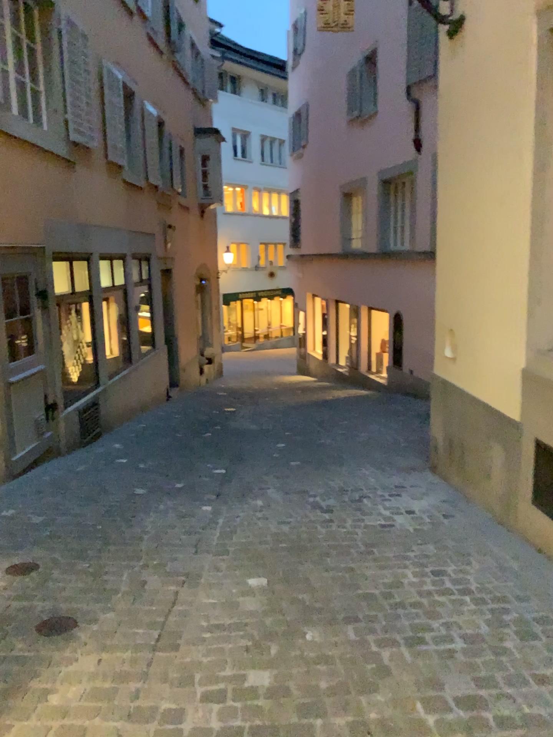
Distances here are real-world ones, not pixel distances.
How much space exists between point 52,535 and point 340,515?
6.21ft

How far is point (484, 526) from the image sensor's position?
3.85 metres

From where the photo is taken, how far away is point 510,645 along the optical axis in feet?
8.09

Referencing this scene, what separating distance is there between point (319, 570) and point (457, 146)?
3.14m

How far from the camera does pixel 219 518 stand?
4.22m

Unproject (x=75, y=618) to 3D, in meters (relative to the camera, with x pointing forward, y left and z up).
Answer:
(2.81, 0.93, -1.20)

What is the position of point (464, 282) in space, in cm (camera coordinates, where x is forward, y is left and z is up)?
(447, -139, 58)

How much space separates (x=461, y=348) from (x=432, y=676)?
9.07 ft

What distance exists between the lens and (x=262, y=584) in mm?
3137

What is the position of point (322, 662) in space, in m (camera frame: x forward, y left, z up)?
(2.38, -0.19, -1.18)

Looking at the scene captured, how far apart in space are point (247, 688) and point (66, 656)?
0.80 meters

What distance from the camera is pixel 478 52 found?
157 inches

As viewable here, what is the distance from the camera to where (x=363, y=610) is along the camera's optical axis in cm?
280

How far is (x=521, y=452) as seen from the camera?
11.7 ft

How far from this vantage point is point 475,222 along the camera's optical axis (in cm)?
419

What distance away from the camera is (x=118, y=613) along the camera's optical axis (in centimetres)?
287

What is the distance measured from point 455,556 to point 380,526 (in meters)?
0.61
